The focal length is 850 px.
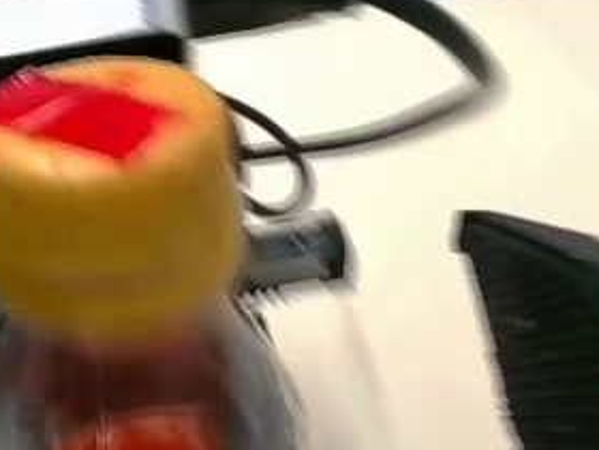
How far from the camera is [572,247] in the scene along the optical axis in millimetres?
87

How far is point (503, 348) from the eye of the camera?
100 millimetres

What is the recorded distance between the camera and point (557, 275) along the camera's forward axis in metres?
0.087

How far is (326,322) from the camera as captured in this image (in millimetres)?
401

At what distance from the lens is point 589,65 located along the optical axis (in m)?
0.603

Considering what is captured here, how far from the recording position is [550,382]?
0.090 meters
